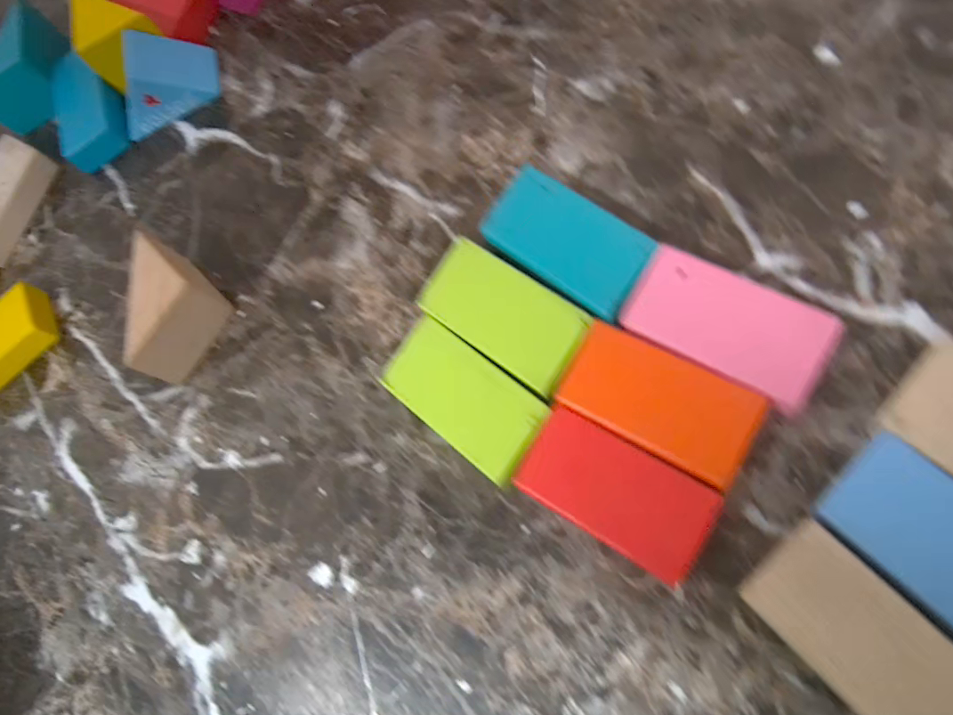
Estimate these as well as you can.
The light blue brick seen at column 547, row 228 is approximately 0.031 m in width.
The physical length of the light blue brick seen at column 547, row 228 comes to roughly 0.059 m.
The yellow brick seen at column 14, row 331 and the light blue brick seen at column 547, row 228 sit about 0.262 m from each other.
